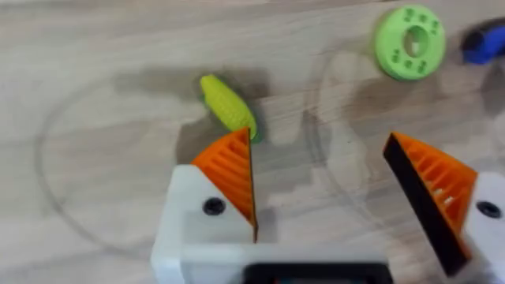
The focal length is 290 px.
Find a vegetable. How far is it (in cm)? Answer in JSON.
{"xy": [227, 104], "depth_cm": 31.1}
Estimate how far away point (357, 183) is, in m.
0.381
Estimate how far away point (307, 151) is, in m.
0.366
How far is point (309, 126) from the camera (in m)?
0.366
